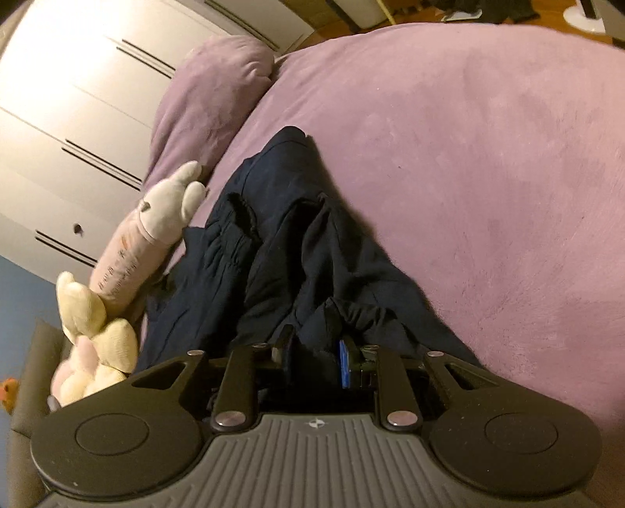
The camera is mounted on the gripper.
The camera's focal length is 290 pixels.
[request] What's the range from the camera to the point at [441, 459]?
[reply] around 4.2 cm
[request] Guess how far the point at [333, 262] is from the lens.
[reply] around 16.2 cm
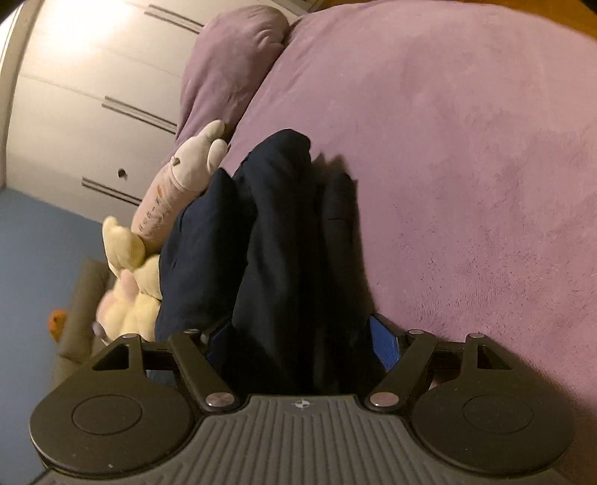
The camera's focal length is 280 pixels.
[request] What's the range from the camera to the point at [394, 81]?
[reply] around 20.1 cm
[request] Guess how far the point at [311, 118] is from the lens.
[reply] around 31.5 cm
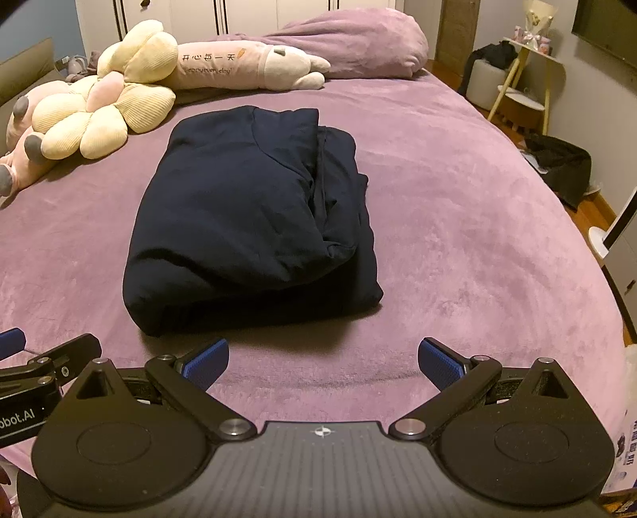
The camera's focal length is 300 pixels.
[request] What's the range from the camera to the point at [143, 345]?
[reply] around 27.2 cm
[request] Guess how far the point at [112, 350] is from the lens.
[reply] around 26.7 cm
